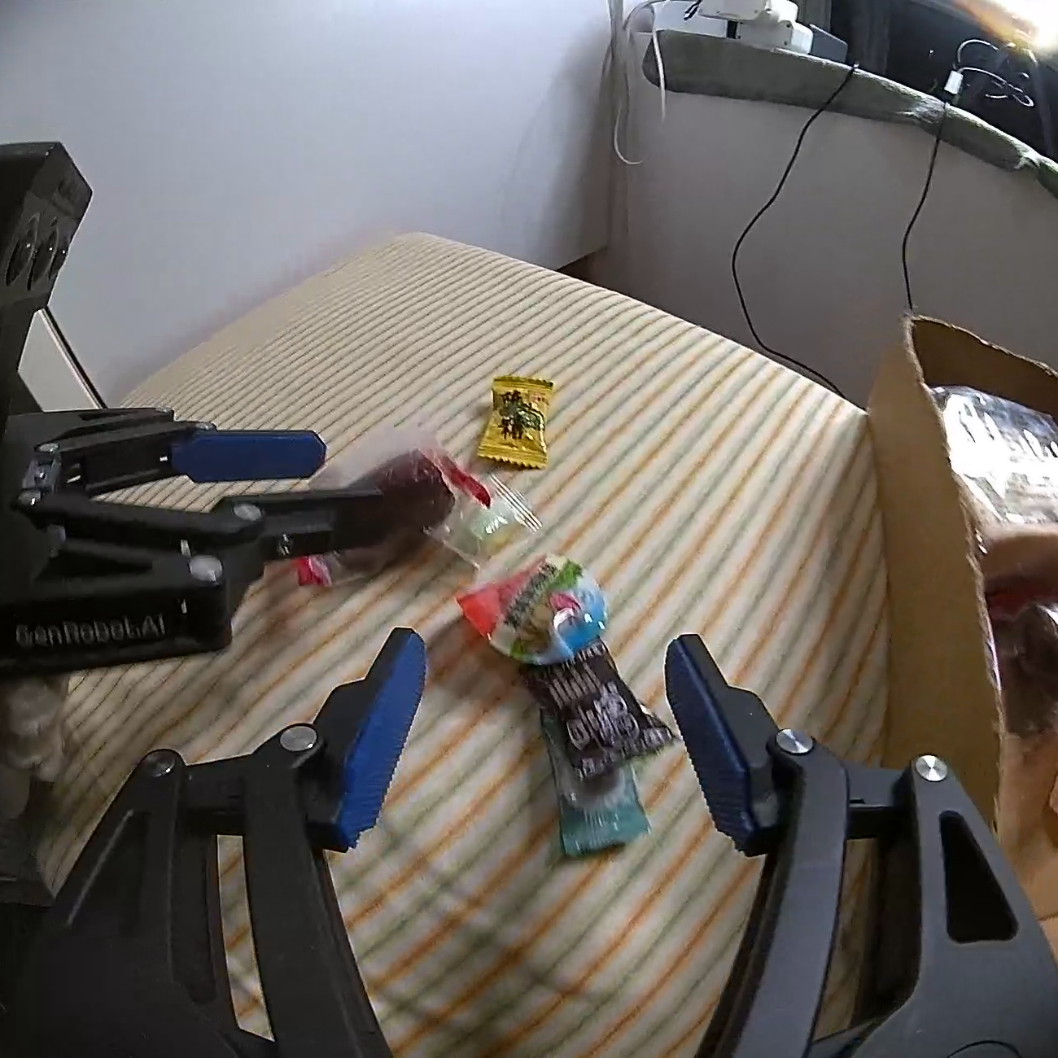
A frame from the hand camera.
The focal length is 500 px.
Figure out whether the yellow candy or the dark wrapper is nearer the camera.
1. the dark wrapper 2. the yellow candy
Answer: 1
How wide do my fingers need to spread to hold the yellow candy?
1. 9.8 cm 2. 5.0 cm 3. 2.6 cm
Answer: 3
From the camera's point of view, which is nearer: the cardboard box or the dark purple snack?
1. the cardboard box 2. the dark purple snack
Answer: 1
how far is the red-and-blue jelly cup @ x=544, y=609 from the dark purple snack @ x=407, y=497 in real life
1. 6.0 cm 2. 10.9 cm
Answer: 1
